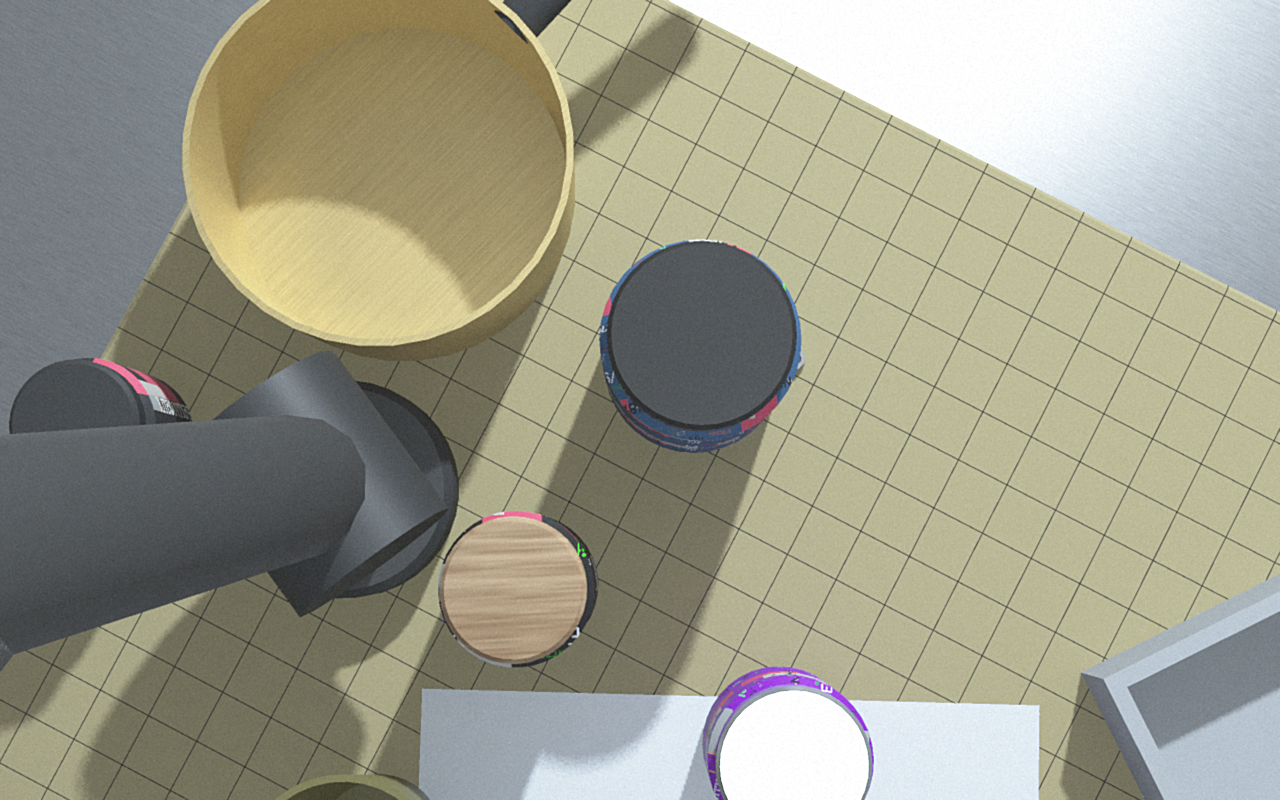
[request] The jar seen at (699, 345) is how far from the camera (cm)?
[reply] 78.6cm
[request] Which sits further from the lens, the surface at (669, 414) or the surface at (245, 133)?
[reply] The surface at (245, 133)
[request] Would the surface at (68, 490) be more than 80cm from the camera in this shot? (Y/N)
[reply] N
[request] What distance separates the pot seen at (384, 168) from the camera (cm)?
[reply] 92.1cm
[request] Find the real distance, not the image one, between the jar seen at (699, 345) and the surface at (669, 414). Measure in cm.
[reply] 3.1cm
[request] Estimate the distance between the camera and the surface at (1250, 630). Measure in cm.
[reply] 90.5cm
